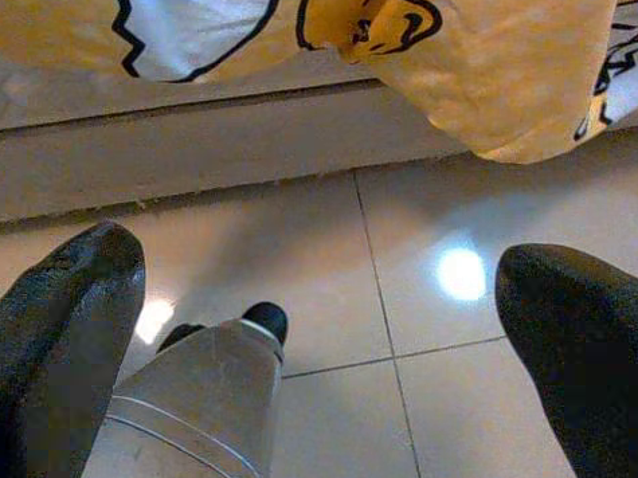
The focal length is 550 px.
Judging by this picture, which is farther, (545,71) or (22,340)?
(545,71)

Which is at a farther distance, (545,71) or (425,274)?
(425,274)

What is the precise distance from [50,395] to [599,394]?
7.1 cm

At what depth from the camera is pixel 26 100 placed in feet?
1.328

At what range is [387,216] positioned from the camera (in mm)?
708

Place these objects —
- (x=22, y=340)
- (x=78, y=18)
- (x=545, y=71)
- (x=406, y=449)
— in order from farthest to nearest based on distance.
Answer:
(x=406, y=449)
(x=545, y=71)
(x=78, y=18)
(x=22, y=340)

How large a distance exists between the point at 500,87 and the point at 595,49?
0.195ft

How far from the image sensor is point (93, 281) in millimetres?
76

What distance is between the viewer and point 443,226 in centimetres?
71.6

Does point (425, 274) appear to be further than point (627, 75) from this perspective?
Yes

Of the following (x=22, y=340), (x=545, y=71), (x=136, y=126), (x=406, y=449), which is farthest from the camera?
(x=406, y=449)

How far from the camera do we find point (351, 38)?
373 millimetres

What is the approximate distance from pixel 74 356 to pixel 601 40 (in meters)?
0.354

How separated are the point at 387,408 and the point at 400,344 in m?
0.079

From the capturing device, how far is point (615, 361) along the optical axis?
73mm

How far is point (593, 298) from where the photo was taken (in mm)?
78

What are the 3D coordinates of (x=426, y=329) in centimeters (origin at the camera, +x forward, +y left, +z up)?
(69.8, -13.4, -11.3)

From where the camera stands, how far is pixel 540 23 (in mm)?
320

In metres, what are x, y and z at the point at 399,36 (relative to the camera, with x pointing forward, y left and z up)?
(0.349, -0.052, 0.130)

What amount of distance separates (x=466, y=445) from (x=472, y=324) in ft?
0.464

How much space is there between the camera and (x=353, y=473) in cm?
65.6

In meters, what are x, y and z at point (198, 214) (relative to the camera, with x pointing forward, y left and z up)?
(0.690, 0.155, 0.032)

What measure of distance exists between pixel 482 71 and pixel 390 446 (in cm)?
46.5
